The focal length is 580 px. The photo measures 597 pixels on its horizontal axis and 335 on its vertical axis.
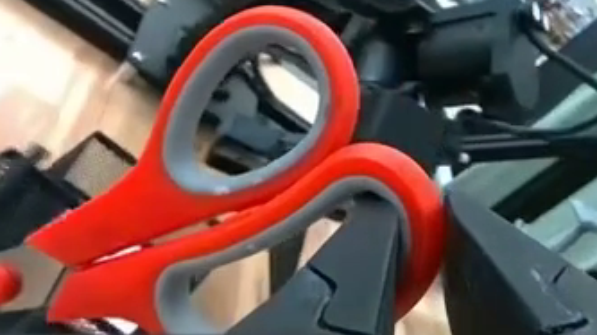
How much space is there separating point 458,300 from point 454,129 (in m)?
0.255

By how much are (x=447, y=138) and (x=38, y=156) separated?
0.242 meters

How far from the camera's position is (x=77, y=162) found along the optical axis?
38.5 centimetres

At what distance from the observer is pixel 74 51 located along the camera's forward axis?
450mm

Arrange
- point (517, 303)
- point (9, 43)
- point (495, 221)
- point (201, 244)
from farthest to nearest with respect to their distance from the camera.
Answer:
point (9, 43) > point (201, 244) > point (495, 221) > point (517, 303)

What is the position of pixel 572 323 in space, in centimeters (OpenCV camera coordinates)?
(2.9, 1.6, 5.9)

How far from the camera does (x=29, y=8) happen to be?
0.445 meters

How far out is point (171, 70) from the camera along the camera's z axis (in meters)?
0.483

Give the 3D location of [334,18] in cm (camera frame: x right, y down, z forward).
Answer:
(2.8, -11.4, 43.9)

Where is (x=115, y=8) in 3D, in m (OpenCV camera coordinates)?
(-0.153, -0.136, 0.504)

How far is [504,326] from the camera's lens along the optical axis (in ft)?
0.233

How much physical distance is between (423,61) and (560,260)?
307 millimetres

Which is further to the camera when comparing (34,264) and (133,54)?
(133,54)

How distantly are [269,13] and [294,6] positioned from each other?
0.328 metres

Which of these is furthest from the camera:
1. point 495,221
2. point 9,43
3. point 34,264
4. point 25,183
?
point 9,43

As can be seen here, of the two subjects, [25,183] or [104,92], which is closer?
[25,183]

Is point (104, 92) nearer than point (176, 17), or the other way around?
point (104, 92)

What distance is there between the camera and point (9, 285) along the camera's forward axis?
17.3cm

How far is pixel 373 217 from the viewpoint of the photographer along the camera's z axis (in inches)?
3.63

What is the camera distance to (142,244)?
5.80 inches

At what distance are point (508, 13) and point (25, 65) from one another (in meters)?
0.320

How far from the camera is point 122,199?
151 millimetres

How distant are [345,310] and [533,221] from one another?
0.593 meters
